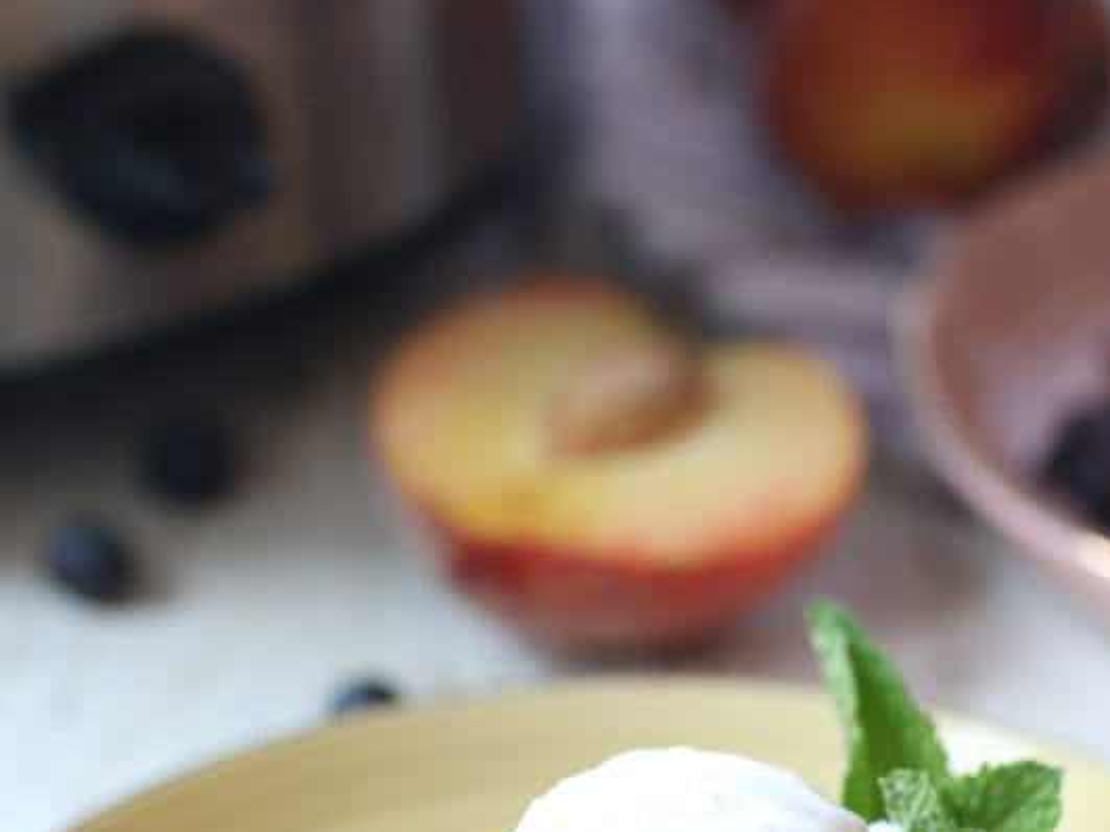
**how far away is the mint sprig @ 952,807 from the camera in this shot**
395 millimeters

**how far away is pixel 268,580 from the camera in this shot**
564 millimeters

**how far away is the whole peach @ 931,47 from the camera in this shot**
609 millimeters

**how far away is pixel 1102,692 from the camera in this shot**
535 millimeters

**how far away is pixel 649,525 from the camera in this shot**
521 millimeters

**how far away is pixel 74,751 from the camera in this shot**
515 millimeters

